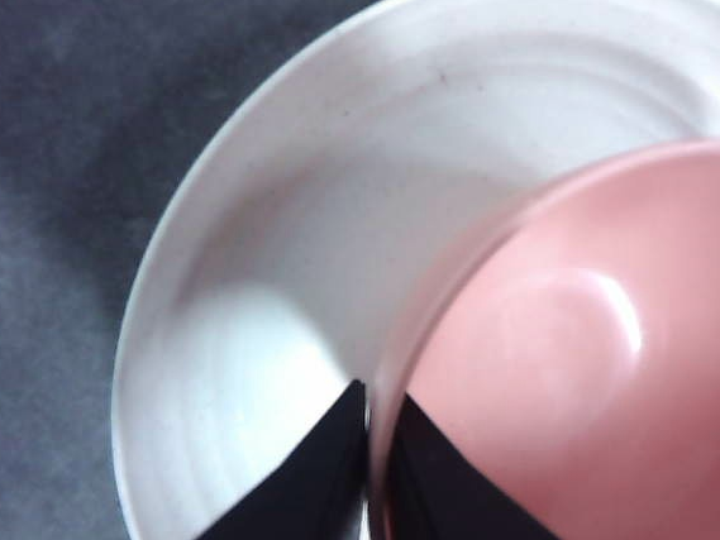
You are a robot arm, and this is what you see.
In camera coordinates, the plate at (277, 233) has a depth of 147 mm.
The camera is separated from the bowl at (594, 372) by 160 mm.
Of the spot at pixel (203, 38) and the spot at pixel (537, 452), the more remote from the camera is the spot at pixel (537, 452).
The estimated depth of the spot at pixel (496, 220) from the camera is 150 mm.
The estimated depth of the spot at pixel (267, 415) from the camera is 154 mm.
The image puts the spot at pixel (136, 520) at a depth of 147 mm.
